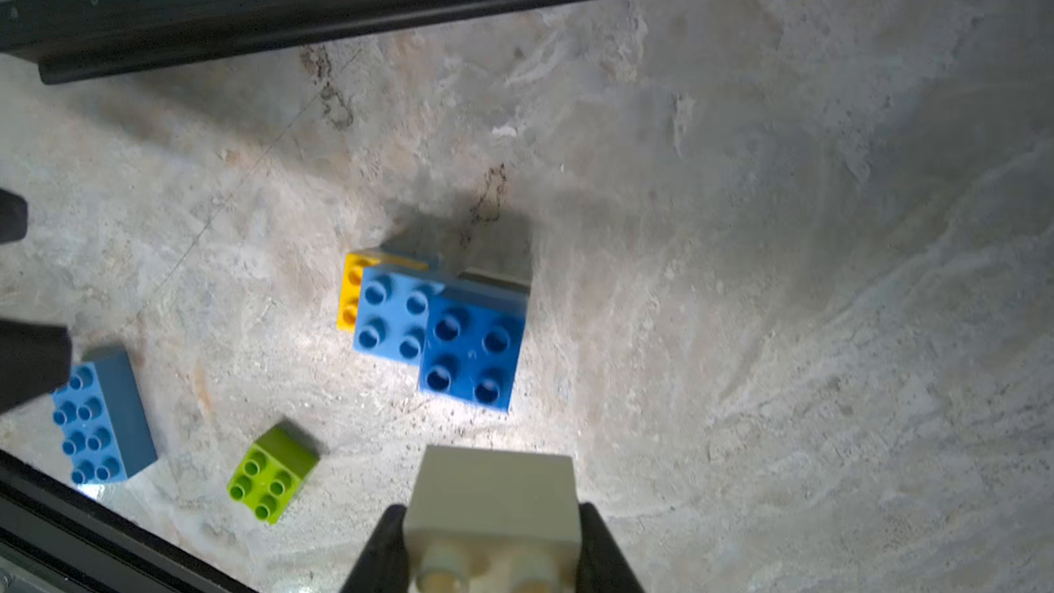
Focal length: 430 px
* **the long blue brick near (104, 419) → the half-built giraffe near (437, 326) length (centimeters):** 21
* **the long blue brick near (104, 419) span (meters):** 0.06
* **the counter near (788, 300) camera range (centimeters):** 21
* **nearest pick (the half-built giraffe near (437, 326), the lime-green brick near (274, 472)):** half-built giraffe
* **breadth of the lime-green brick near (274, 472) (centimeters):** 3
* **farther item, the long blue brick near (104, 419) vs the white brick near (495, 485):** long blue brick
